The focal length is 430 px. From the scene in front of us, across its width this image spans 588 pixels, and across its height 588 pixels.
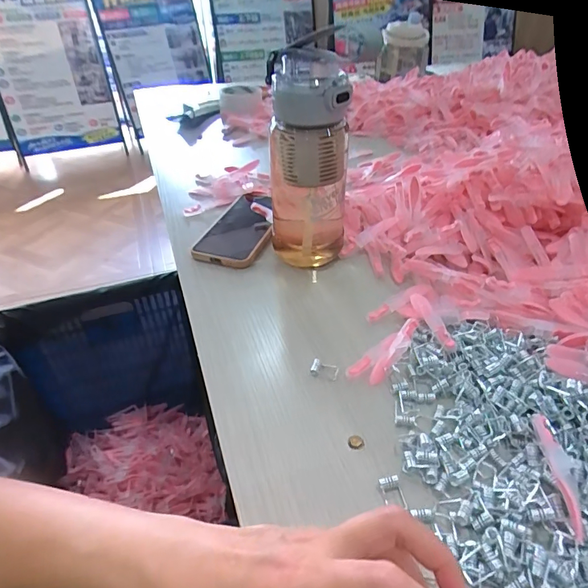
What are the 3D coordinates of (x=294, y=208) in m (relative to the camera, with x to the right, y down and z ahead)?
(0.001, -0.098, 0.496)

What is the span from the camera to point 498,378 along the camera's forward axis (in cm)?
34.2

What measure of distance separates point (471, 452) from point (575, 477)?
0.06m

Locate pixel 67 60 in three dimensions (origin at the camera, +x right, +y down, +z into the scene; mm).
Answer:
(-1065, -1100, 2033)

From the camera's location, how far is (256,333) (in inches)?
16.67

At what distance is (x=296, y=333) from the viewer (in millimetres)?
428

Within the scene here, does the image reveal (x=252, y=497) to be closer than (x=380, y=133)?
Yes

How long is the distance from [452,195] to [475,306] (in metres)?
0.17

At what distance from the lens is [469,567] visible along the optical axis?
249 mm

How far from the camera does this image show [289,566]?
7.97 inches

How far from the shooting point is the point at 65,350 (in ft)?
3.46

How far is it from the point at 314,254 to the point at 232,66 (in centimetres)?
223.2

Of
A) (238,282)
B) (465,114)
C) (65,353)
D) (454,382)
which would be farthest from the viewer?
(65,353)

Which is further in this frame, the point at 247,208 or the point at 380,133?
the point at 380,133

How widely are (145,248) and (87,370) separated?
0.70 meters

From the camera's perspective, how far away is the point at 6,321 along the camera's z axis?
94.7 cm

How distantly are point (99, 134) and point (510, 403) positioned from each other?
8.086 feet

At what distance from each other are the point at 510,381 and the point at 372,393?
0.11 metres

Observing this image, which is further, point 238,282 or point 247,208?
point 247,208

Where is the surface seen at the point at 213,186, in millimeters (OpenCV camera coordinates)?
(-117, -158, 632)

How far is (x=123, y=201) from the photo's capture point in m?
1.99

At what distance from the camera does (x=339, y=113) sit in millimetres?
387

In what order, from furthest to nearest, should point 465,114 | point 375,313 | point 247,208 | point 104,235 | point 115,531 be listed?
point 104,235
point 465,114
point 247,208
point 375,313
point 115,531
